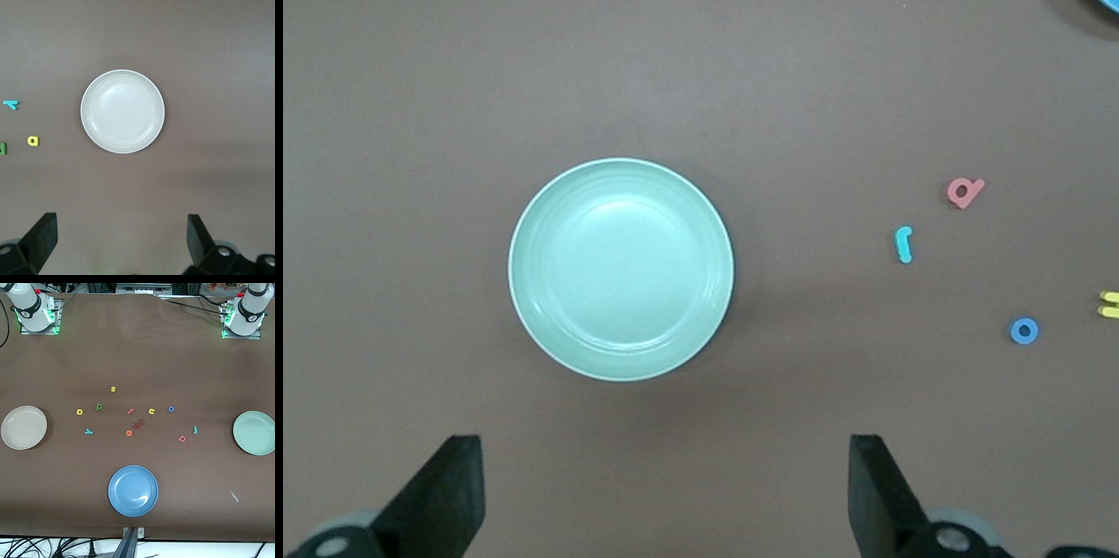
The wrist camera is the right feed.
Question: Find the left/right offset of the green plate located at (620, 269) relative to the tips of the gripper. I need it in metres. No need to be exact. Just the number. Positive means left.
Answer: 0.07

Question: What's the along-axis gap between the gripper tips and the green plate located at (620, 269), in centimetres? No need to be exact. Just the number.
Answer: 40

